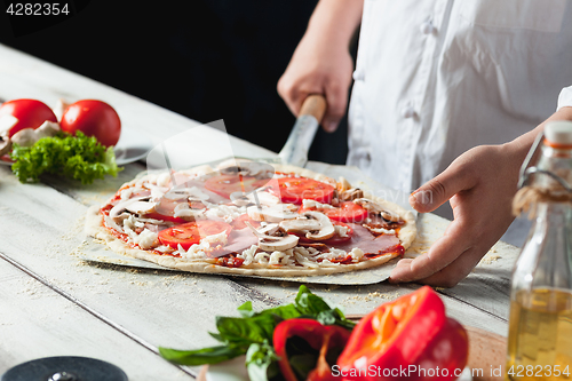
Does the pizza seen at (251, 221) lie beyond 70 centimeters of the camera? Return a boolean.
True

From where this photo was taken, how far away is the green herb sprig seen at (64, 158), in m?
About 0.98 meters

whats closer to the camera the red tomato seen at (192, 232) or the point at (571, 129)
The point at (571, 129)

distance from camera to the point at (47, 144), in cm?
About 98 centimeters

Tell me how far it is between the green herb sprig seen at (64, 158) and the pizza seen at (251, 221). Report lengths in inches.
About 10 inches

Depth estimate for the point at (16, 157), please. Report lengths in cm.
About 97 centimeters

